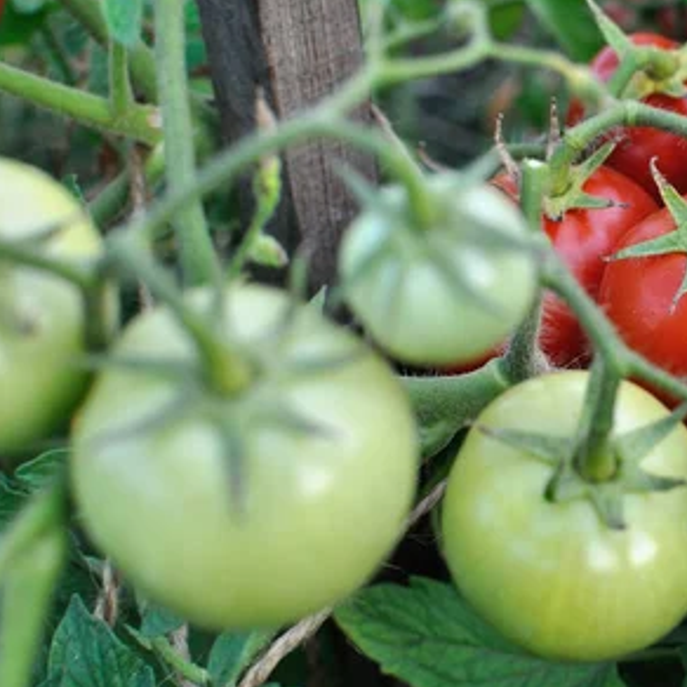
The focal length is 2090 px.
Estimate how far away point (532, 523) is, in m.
0.421
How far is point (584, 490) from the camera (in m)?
0.418
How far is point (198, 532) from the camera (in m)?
0.359
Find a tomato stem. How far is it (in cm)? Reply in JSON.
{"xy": [175, 67], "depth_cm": 42.1}
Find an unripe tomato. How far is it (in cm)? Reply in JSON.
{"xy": [245, 464], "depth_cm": 35.7}
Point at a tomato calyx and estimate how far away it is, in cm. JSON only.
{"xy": [598, 483], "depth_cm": 41.9}
